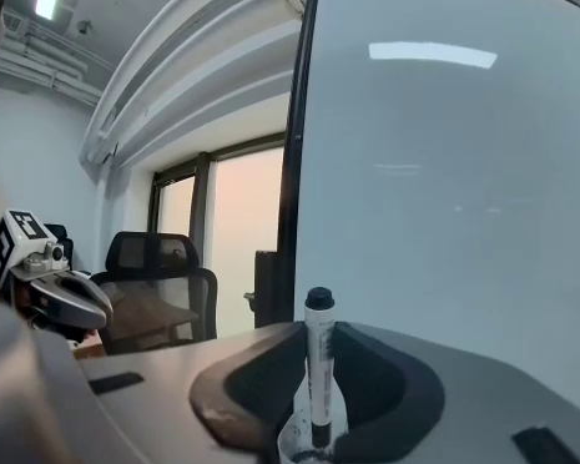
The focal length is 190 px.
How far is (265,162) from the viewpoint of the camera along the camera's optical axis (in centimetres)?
120.7

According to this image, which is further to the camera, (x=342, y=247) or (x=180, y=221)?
(x=180, y=221)

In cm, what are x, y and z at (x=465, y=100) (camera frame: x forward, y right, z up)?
(10.5, 15.4, 12.4)

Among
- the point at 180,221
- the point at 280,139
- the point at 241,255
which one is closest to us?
the point at 280,139

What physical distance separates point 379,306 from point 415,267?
43mm

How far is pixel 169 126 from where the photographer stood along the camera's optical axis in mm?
1281

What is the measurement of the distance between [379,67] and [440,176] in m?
0.132

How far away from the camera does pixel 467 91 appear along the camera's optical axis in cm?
10.3

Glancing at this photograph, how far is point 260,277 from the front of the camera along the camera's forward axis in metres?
0.186

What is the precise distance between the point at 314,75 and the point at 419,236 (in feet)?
0.661

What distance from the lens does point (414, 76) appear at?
12.7 centimetres

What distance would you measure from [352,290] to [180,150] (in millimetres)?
1670

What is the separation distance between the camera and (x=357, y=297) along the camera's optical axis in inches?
5.70

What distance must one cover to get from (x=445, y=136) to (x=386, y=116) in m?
0.056

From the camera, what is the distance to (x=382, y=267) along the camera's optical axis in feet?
0.450

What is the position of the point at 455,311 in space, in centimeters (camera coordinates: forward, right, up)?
(10.7, 12.8, -6.4)

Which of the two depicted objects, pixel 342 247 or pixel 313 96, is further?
pixel 313 96

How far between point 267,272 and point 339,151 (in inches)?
5.22

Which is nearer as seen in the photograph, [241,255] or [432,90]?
[432,90]

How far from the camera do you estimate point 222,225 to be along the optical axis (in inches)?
53.92

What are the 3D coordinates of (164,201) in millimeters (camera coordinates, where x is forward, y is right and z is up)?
(1801, -1298, 309)

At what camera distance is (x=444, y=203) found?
116mm

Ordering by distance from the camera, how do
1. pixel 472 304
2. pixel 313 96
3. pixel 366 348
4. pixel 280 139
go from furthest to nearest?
1. pixel 280 139
2. pixel 313 96
3. pixel 472 304
4. pixel 366 348
